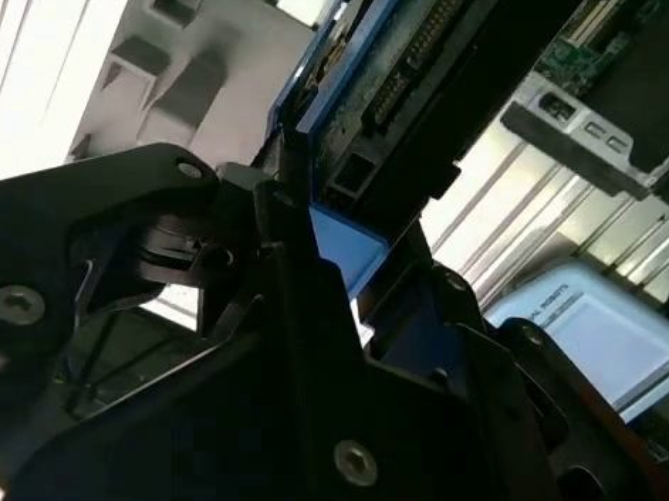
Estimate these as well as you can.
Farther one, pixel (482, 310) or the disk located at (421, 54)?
pixel (482, 310)
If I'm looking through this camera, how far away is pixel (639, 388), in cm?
61.1
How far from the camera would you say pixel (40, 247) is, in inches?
2.9
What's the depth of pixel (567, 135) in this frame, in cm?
29.5
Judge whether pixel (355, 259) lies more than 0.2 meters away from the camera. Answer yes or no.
no
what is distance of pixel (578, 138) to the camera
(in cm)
29.6
